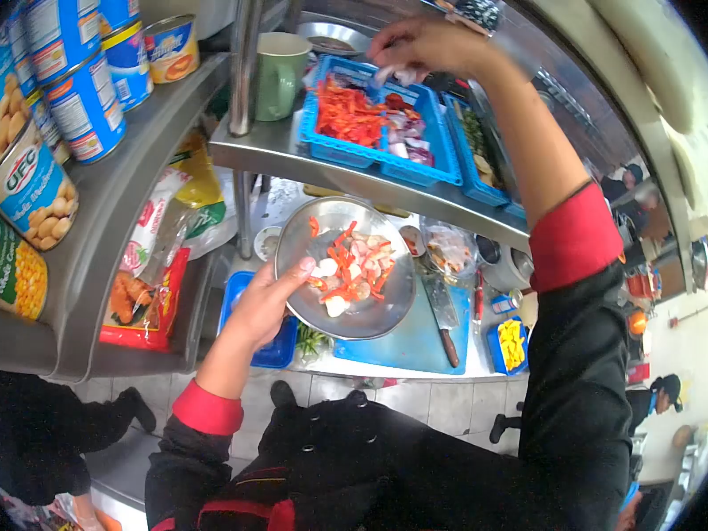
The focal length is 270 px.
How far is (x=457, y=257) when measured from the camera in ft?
2.50

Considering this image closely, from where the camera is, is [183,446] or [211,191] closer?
[183,446]

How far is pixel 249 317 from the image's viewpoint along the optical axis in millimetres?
279

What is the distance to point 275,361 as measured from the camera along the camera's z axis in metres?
0.56

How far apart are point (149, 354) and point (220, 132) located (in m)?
0.38

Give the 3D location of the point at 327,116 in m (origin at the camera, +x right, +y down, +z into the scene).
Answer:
(-0.035, -0.200, 0.327)

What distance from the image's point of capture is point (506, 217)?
0.46 m

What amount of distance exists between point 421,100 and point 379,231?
27.6 cm

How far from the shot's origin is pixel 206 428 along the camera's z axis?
25.7 cm

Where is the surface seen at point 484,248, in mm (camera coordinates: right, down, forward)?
(463, -60, 891)

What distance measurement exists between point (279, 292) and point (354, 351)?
475mm

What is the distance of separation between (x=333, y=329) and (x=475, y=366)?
2.371ft

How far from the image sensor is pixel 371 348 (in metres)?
0.73

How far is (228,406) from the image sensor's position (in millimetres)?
292

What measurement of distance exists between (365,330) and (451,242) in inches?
19.74

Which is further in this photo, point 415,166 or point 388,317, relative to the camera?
point 388,317

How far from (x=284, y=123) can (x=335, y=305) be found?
0.875ft

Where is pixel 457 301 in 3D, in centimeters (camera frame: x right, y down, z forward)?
(35.7, 12.4, 88.4)

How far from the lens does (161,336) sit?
41.0 cm

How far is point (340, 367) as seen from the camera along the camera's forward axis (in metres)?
0.70
